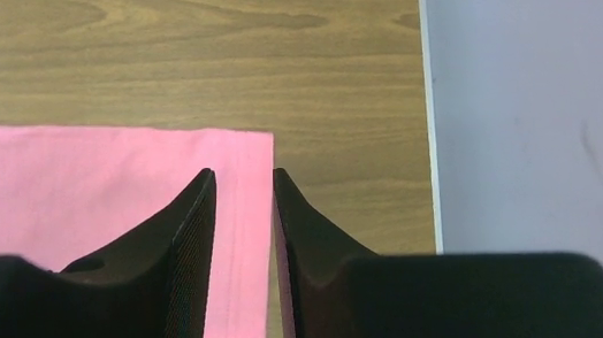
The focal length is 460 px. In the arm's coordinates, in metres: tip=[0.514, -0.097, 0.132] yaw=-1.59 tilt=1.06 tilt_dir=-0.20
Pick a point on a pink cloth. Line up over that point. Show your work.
Pink cloth: at (47, 194)
Spot straight below the gripper: (188, 186)
Gap right in the picture ≈ -0.073 m
Gap up in the picture ≈ -0.004 m
Picture right, in the arm's axes = (cos(yaw), sin(yaw)) = (cos(-1.59), sin(-1.59)) = (-0.019, -1.000)
Picture up, in the arm's axes = (-sin(yaw), cos(yaw)) = (1.000, -0.019)
Move = gap right * picture right + gap up * picture up = -0.073 * (-0.019, -1.000) + (-0.004) * (1.000, -0.019) = (-0.003, 0.073) m
Goal = tip + move = (0.514, -0.097) + (-0.003, 0.073) = (0.511, -0.024) m
Distance to move = sqrt((-0.003)^2 + 0.073^2) = 0.073 m
Lined up before the move (within 0.02 m)? 0.073 >= 0.02, so no
